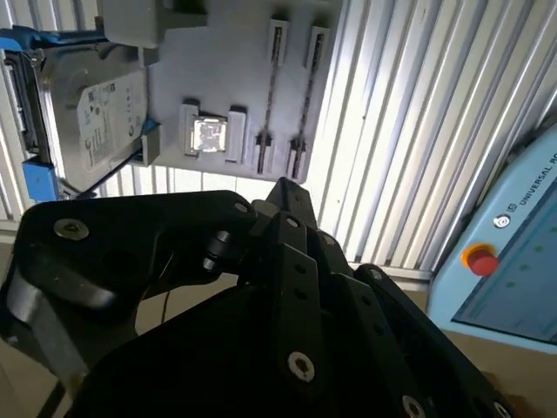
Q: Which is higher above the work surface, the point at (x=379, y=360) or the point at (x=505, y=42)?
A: point at (x=379, y=360)
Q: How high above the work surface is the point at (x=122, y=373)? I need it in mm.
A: 313
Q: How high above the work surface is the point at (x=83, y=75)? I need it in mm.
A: 105
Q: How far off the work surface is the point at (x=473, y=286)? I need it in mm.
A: 33
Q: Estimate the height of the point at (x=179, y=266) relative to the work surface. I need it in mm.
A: 271
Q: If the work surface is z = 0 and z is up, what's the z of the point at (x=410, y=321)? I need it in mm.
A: 280
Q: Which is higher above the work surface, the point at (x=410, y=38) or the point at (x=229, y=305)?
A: point at (x=229, y=305)
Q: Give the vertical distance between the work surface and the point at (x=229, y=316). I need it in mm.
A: 294
